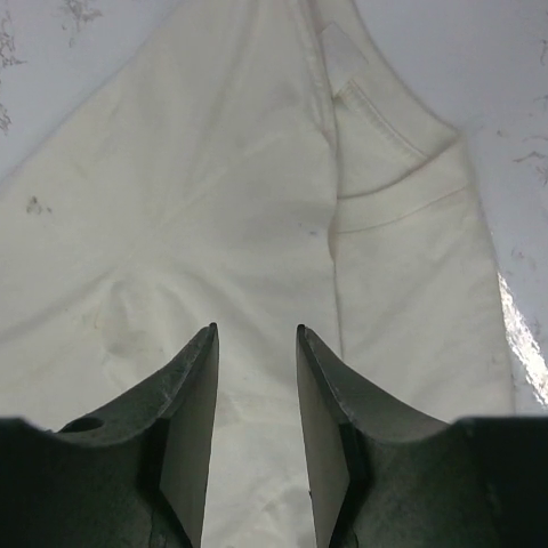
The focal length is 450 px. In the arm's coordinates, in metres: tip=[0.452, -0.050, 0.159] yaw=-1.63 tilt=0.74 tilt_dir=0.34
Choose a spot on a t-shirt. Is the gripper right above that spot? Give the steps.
T-shirt: at (255, 183)
Spot straight below the gripper: (334, 265)
Error right in the image: about -0.051 m
Error up in the image: about 0.051 m
Image right, in the arm's axes = (cos(yaw), sin(yaw)) = (cos(-1.63), sin(-1.63)) = (-0.059, -0.998)
Image up, in the arm's axes = (-sin(yaw), cos(yaw)) = (0.998, -0.059)
Move = error right * image right + error up * image up = -0.051 * (-0.059, -0.998) + 0.051 * (0.998, -0.059) = (0.054, 0.048) m
New position = tip + move = (0.452, -0.050) + (0.054, 0.048) = (0.506, -0.002) m
Length of the move = sqrt(0.054^2 + 0.048^2) = 0.072 m
Lined up (within 0.02 m)? 0.072 >= 0.02, so no
